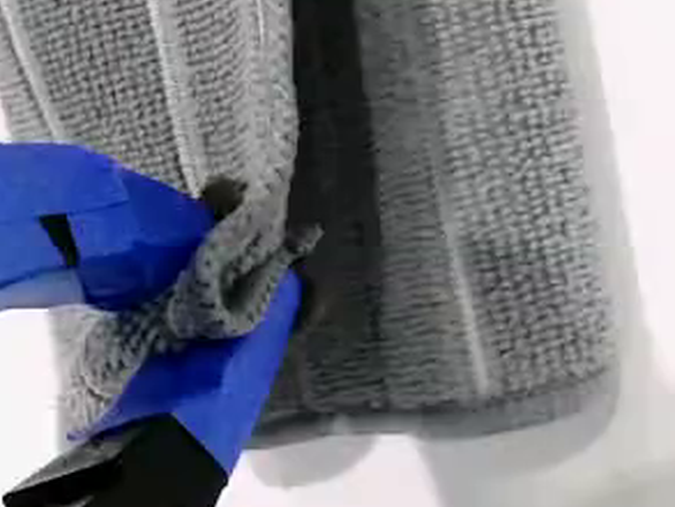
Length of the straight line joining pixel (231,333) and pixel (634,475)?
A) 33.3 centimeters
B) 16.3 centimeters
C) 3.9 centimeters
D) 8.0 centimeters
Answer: D) 8.0 centimeters
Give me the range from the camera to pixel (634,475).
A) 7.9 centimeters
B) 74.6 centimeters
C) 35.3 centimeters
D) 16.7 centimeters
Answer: D) 16.7 centimeters
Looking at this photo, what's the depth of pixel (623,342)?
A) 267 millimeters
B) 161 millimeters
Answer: B) 161 millimeters
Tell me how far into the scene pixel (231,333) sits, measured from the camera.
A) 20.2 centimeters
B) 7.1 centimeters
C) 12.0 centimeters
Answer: C) 12.0 centimeters
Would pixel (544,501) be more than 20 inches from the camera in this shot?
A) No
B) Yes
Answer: A) No
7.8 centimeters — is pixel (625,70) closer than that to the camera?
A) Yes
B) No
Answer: B) No
